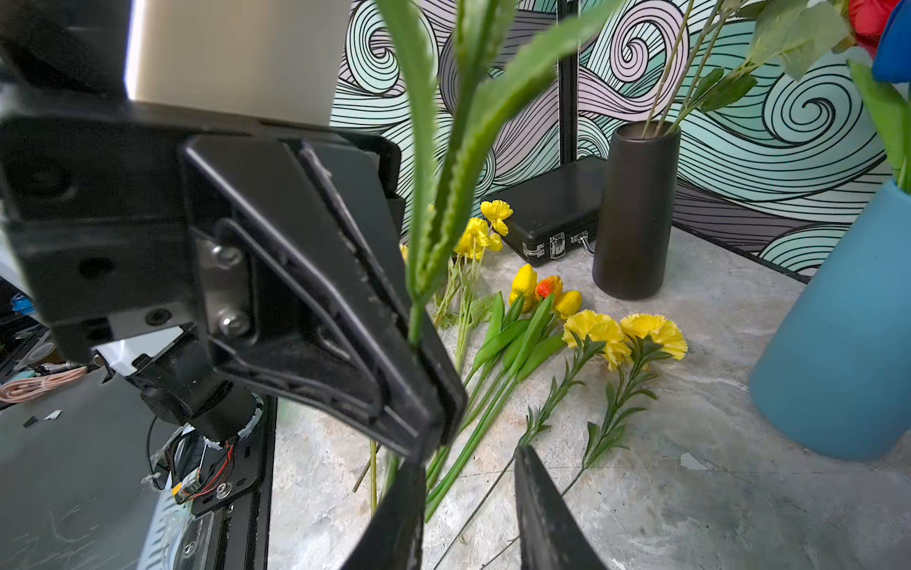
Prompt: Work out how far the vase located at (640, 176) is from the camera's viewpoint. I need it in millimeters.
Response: 375 millimeters.

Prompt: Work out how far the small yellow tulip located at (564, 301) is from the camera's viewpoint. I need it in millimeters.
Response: 457 millimeters.

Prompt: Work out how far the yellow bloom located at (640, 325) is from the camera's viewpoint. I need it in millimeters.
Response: 379 millimeters.

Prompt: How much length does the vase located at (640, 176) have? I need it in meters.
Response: Around 0.208 meters long.

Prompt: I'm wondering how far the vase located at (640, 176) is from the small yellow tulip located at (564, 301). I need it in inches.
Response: ~6.9 inches

